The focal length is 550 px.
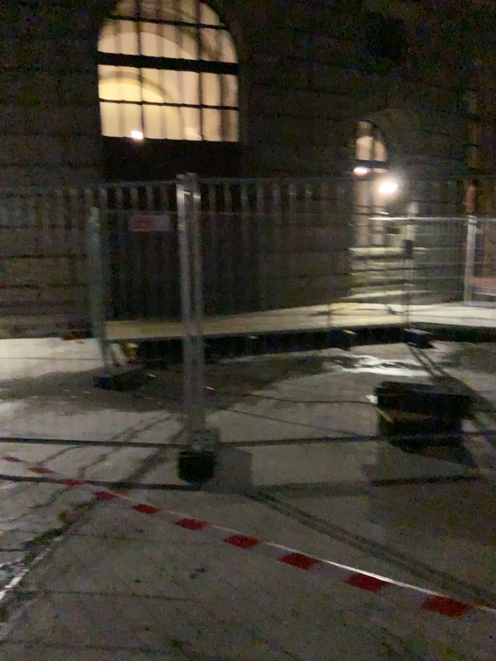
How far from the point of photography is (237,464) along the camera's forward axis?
3758 millimetres

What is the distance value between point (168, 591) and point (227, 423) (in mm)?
2204

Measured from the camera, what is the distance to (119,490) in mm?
3354

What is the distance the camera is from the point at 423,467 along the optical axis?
3.57m

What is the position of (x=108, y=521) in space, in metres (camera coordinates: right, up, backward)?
(-0.75, -1.08, -2.98)

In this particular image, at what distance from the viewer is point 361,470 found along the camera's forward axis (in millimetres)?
3578

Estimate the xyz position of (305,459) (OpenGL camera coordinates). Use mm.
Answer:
(397, -936, -3773)

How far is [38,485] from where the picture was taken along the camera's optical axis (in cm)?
347

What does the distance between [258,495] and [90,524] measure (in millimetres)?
963

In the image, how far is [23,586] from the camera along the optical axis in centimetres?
241

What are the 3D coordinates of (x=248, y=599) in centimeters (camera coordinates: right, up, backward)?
(0, -114, -227)

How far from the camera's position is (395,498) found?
3170 millimetres

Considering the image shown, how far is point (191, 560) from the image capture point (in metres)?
2.58

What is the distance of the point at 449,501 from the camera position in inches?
123
